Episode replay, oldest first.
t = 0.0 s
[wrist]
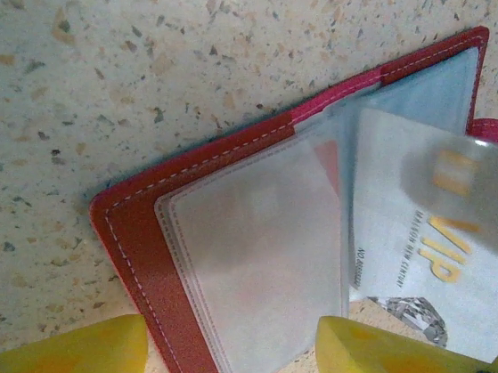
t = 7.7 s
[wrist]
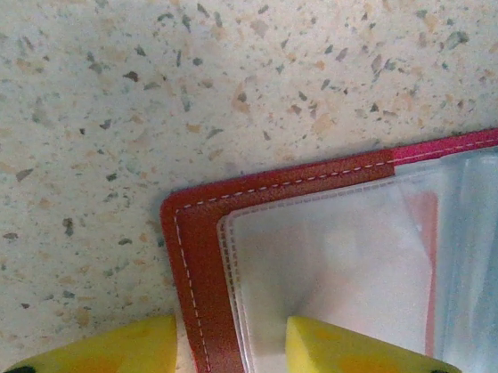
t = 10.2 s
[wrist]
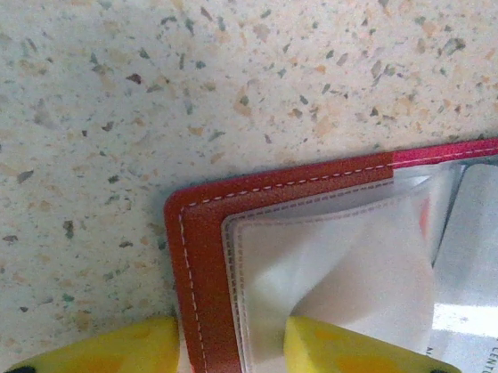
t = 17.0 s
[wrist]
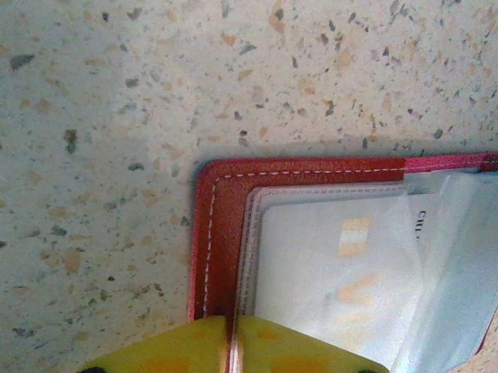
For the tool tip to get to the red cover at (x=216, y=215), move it 0.4 centimeters left, 3.4 centimeters up and 0.3 centimeters forward.
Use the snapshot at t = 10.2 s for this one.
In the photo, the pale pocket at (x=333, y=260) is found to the right of the gripper.
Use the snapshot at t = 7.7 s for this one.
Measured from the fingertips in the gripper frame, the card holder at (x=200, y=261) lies 0.8 centimeters left, 2.2 centimeters up and 0.2 centimeters forward.
